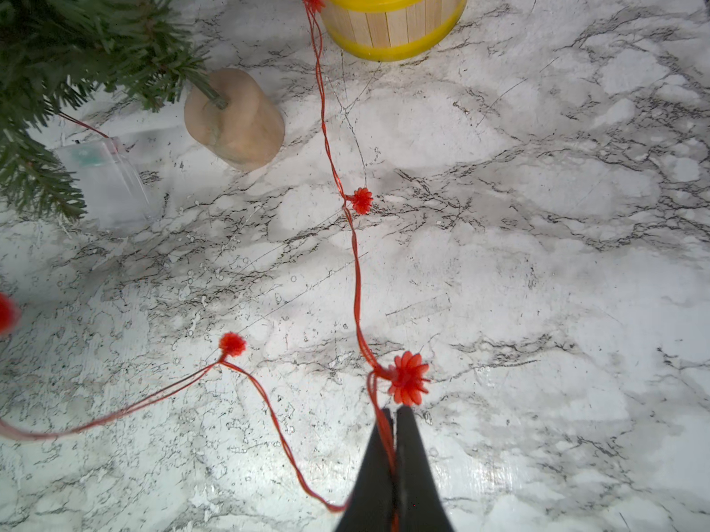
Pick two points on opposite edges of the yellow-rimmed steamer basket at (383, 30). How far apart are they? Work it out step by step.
Actual size ≈ 12.6 cm
Edge pixels: (327, 30), (450, 30)
Size in pixels = 450 - 327 = 123 px
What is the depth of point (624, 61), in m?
0.287
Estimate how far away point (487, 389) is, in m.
0.248
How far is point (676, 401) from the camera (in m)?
0.232
